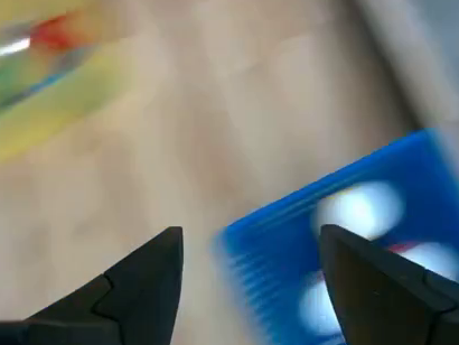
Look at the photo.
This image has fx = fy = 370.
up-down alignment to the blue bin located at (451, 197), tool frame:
33mm down
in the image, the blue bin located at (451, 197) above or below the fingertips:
above
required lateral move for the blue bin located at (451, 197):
right
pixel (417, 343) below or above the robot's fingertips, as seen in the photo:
below
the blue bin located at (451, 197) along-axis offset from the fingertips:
115mm
